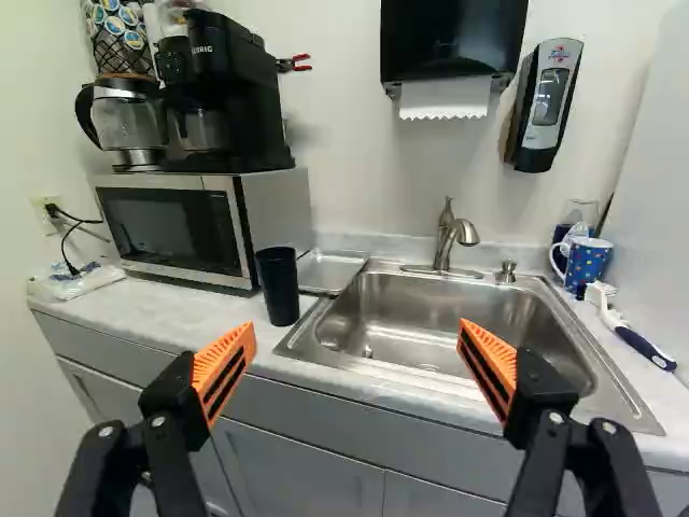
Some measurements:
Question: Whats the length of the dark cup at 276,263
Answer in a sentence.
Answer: The overall length of the dark cup at 276,263 works out to 18.0 cm.

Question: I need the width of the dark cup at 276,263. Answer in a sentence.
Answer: The true width of the dark cup at 276,263 is 7.2 cm.

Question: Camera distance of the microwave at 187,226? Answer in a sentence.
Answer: The microwave at 187,226 is at a depth of 66.4 cm.

